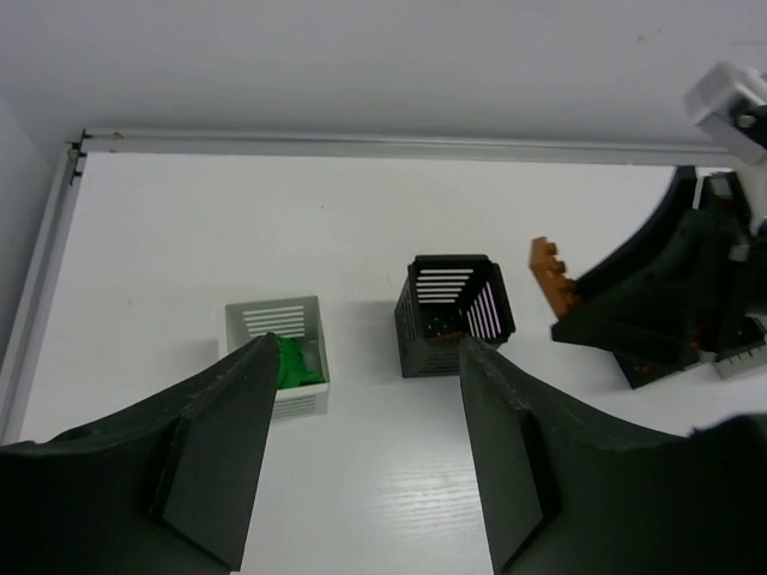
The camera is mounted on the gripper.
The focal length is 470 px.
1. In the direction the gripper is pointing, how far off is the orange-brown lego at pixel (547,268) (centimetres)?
12.2
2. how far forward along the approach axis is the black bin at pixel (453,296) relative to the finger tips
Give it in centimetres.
22.5
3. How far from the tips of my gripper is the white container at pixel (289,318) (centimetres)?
27.5
